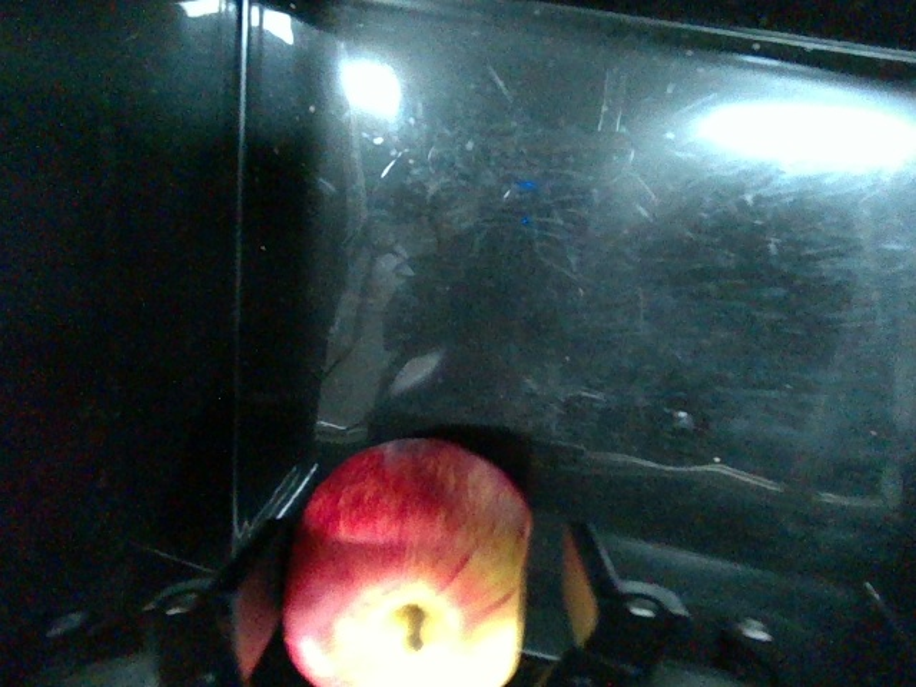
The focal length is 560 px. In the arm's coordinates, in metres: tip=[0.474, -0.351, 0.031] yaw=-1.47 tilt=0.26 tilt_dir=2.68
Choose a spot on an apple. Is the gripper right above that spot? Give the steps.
Apple: at (408, 566)
Where the gripper would land: (427, 559)
Error right in the image ~ 0.002 m
Error up in the image ~ 0.019 m
Image right, in the arm's axes = (cos(yaw), sin(yaw)) = (cos(-1.47), sin(-1.47)) = (0.101, -0.995)
Image up, in the arm's axes = (-sin(yaw), cos(yaw)) = (0.995, 0.101)
Move = error right * image right + error up * image up = 0.002 * (0.101, -0.995) + 0.019 * (0.995, 0.101) = (0.019, 0.000) m
Target = tip + move = (0.474, -0.351) + (0.019, 0.000) = (0.493, -0.351) m
Length of the move = sqrt(0.019**2 + 0.000**2) = 0.019 m
Lined up (within 0.02 m)? 0.019 < 0.02, so yes
